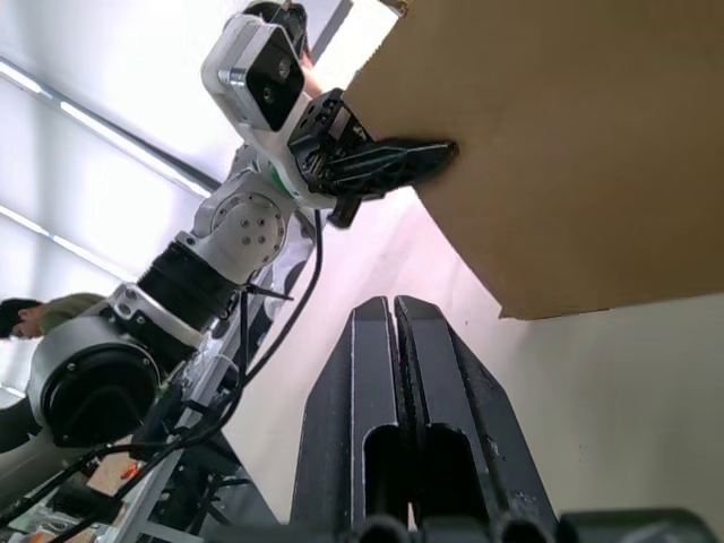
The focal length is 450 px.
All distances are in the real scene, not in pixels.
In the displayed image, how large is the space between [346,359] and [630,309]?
0.565ft

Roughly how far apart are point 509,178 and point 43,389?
0.257 metres

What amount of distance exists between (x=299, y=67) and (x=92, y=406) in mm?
216

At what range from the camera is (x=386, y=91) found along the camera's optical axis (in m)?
0.190

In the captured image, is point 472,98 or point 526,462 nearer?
point 526,462

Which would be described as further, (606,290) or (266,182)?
(266,182)

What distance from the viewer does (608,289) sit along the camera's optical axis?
202 millimetres

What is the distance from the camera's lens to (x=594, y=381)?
193 millimetres

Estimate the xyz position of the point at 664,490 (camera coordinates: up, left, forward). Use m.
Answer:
(-0.074, -0.104, 0.151)

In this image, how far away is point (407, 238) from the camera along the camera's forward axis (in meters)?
0.445

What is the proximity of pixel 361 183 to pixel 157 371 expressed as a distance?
0.168 m

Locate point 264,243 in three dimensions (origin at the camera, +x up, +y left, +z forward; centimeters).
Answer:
(1.8, 6.2, 30.0)

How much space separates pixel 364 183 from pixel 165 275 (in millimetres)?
139

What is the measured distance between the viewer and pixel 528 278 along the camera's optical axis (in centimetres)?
22.5

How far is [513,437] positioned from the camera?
0.209 feet

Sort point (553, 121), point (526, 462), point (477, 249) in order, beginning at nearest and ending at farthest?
1. point (526, 462)
2. point (553, 121)
3. point (477, 249)

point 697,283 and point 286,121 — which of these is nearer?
point 697,283

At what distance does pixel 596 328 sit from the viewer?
0.674 ft

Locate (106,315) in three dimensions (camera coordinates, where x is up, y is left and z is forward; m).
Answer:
(-0.027, 0.153, 0.274)

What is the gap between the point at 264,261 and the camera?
308mm

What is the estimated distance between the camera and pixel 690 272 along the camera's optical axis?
0.173 meters

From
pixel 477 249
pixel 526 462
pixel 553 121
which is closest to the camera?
pixel 526 462
